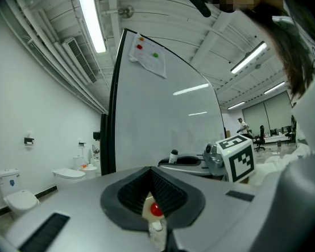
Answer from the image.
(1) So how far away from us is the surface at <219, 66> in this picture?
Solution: 180.9 centimetres
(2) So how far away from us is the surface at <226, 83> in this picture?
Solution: 254.8 centimetres
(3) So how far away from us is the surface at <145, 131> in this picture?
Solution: 28.9 centimetres
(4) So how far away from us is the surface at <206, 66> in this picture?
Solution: 186.3 centimetres
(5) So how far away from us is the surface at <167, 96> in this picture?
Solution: 39.3 centimetres
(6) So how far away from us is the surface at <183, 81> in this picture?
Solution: 51.9 centimetres
